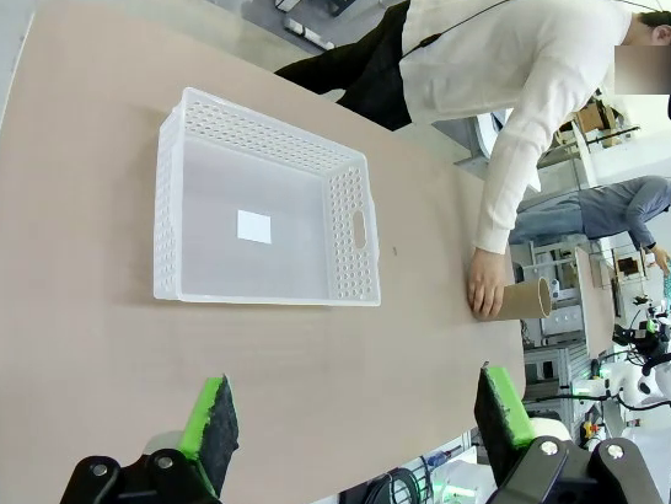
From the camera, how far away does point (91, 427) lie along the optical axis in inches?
13.43

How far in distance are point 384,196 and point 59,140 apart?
0.517 meters

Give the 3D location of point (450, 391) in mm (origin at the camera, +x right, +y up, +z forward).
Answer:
(214, -261, 788)

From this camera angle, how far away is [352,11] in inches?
94.81

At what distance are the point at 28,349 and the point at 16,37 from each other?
1.236 meters

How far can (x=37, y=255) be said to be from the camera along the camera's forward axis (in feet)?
1.105

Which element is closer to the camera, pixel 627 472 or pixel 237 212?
pixel 627 472

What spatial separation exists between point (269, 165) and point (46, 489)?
1.497 ft

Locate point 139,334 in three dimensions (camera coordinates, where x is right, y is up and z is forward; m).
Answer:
(-0.190, -0.081, 0.399)

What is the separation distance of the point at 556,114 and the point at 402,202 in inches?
14.19

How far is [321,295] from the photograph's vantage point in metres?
0.591

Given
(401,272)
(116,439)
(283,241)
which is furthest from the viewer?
(401,272)

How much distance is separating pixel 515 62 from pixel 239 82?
61.6 cm

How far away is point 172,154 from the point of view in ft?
1.255

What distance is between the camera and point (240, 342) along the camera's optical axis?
48.4 cm

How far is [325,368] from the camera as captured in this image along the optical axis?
569mm

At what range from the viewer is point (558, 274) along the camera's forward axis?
129.44 inches

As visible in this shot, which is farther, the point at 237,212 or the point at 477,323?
the point at 477,323

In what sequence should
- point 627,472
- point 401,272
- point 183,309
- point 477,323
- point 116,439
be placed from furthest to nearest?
point 477,323
point 401,272
point 183,309
point 116,439
point 627,472

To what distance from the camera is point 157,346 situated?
1.346ft

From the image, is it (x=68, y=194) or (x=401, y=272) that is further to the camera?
(x=401, y=272)

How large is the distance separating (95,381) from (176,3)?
5.308 feet

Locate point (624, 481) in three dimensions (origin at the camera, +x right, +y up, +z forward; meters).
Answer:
(0.070, -0.056, 0.081)
